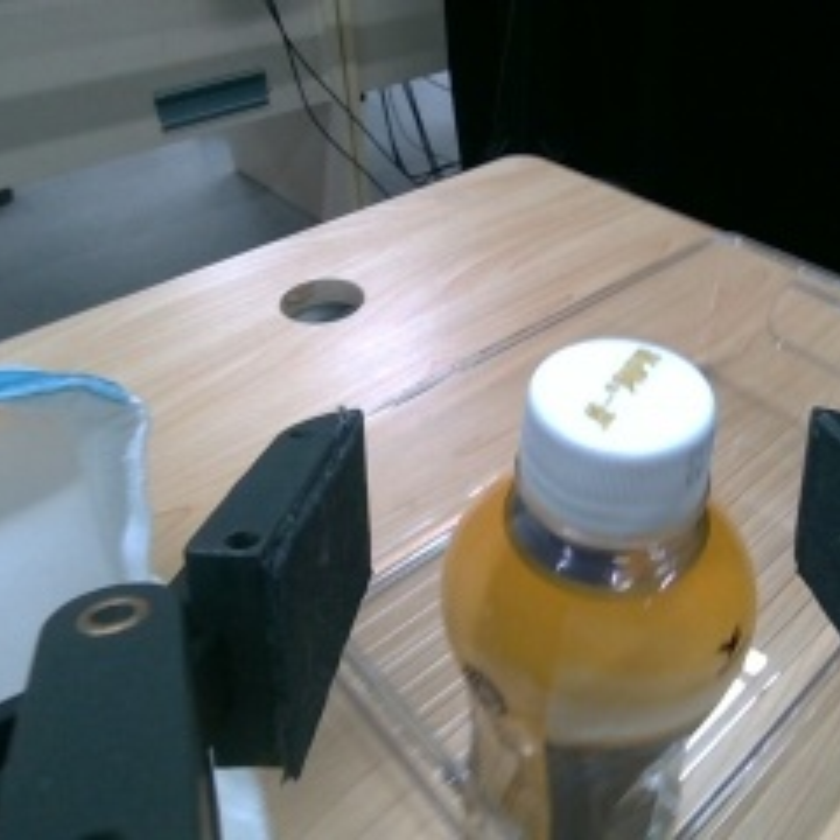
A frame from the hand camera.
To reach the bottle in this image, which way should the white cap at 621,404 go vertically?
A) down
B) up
A

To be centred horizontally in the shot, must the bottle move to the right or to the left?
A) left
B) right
A

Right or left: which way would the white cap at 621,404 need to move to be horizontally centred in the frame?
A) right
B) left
B

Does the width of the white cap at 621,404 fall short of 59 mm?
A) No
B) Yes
B

